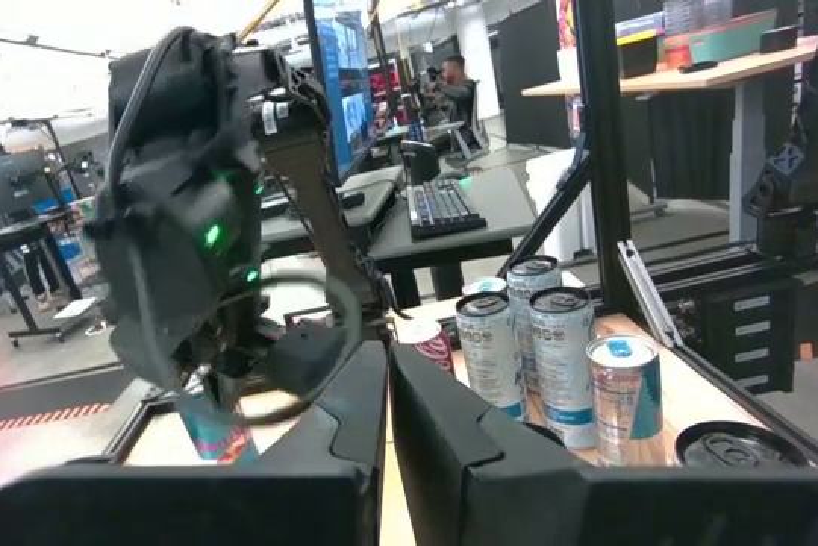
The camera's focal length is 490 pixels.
Query: If a gradient fades the image to black at its bottom edge, which of the red can at 423,334 or the dark lid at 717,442 would be dimmed more?
Options: the dark lid | the red can
Result: the dark lid
Query: Suppose a sound pulse were emitted from the camera. Which would it hit sooner, the white can at 561,305 or the dark lid?
Options: the dark lid | the white can
Result: the dark lid
Query: Along the camera's left-right direction, which way would the white can at 561,305 have to move to get farther from the red can at 423,334: right or left?
Options: left | right
Result: right
Query: Is pulling the dark lid to the left in the photo a way to move it away from the red can at 423,334?
Options: yes | no
Result: no
Query: Would turning the camera left swing it away from or toward the dark lid?
Options: toward | away from
Result: away from
Query: Would the dark lid need a longer hook than the white can at 561,305 to pull it in to the camera?
Options: yes | no
Result: no
